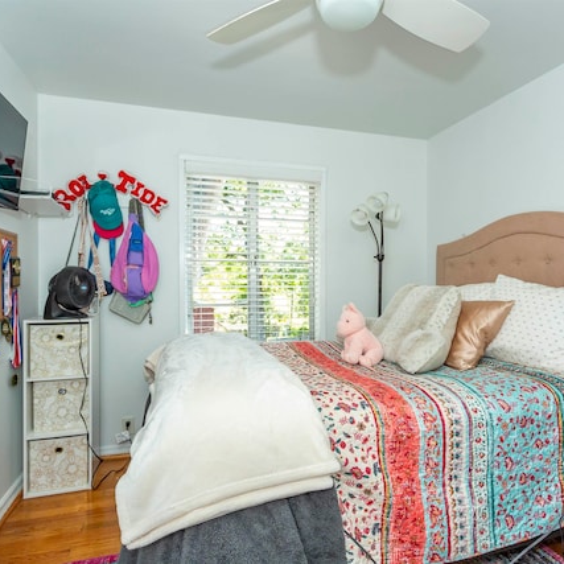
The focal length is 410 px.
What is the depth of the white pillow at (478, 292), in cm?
236.1
